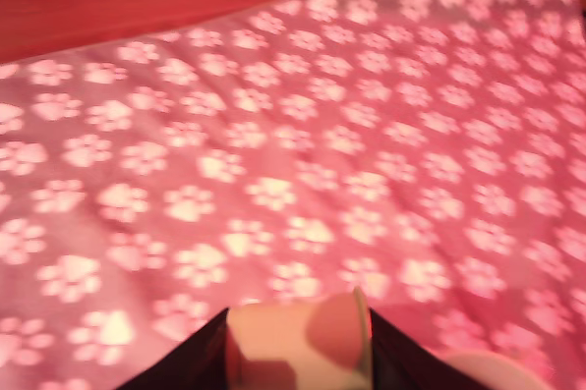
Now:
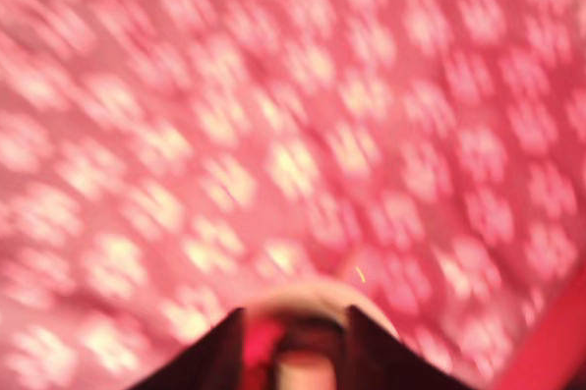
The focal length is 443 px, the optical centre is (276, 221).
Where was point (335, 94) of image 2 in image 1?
[462, 227]
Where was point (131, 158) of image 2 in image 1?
[282, 236]
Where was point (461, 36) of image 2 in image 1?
[569, 208]
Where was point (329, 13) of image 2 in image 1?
[457, 166]
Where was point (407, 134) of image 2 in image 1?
[528, 274]
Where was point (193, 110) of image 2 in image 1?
[339, 211]
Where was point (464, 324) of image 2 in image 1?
out of view
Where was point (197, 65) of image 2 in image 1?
[346, 178]
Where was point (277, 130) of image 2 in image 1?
[411, 243]
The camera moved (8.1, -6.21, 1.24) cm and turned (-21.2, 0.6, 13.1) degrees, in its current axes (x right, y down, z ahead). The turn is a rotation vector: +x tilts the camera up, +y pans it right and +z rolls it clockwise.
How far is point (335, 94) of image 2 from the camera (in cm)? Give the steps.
Match in image 1: (462, 227)
Lens distortion: small
Corrected for the turn = (462, 227) rotated by (21.2, -0.6, -13.1) degrees = (449, 11)
Disparity in x = 449 − 335 = 114 px
Pixels from centre = 449 − 276 = 173 px
Depth = (focal length × move right − pixels from centre × move ahead) / disparity = (443 × 8.1 − 173 × 1.24) / 114 = (3588.3 − 214.52) / 114 = 3373.78 / 114 = 29.6 cm
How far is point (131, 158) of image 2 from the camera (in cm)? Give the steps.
Match in image 1: (282, 236)
Lens distortion: small
Corrected for the turn = (282, 236) rotated by (21.2, -0.6, -13.1) degrees = (261, 66)
Disparity in x = 261 − 131 = 130 px
Pixels from centre = 261 − 276 = -15 px
Depth = (focal length × move right − pixels from centre × move ahead) / disparity = (443 × 8.1 − (-15) × 1.24) / 130 = (3588.3 − (-18.6)) / 130 = 3606.9 / 130 = 27.7 cm
